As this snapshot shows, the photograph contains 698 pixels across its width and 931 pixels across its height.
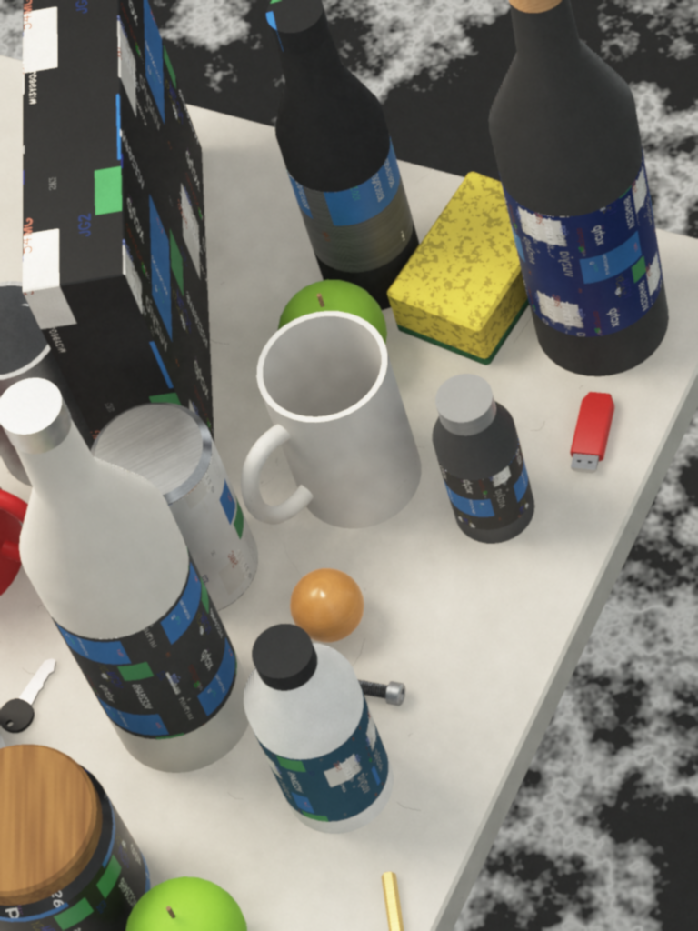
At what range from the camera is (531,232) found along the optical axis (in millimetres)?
1504

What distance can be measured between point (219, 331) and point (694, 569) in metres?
0.714

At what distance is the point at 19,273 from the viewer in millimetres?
1720

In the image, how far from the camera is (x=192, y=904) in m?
1.416

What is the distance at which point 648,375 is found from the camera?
5.240 feet

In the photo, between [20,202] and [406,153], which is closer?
[20,202]

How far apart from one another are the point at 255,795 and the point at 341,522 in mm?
166

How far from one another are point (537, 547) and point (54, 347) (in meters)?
0.284

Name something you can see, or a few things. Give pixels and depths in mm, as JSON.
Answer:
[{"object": "ball", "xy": [327, 605], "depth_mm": 1514}, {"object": "bottle", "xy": [481, 461], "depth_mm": 1491}]

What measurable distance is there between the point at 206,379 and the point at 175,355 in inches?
3.48

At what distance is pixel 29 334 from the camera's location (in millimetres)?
1611

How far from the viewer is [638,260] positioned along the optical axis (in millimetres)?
1531

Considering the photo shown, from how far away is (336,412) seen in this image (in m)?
1.600

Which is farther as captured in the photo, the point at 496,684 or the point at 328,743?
the point at 496,684

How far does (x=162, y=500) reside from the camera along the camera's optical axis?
138.4 centimetres

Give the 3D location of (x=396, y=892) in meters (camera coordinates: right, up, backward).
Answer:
(0.024, -0.217, -1.454)

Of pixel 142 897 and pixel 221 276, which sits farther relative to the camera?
pixel 221 276

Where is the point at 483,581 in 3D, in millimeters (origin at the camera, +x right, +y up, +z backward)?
(73, -63, -1547)
